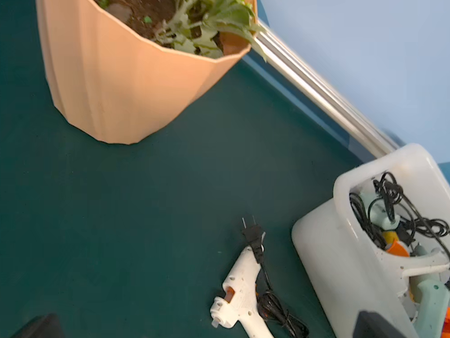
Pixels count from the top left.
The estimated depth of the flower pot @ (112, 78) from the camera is 9.2 inches.
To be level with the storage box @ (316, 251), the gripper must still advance 8.9 inches.
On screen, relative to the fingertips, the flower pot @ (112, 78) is higher.
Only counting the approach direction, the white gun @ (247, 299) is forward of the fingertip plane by 6.6 inches.
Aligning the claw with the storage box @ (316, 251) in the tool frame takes 5.4 inches to the right and 7.9 inches down.
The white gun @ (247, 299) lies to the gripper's right.
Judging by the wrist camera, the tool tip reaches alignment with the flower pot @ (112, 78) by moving up.
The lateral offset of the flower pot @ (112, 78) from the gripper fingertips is 3.0 inches to the left.
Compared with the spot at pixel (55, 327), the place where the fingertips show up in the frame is higher.
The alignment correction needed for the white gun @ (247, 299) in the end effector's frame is 1.6 inches to the right and 8.2 inches down.
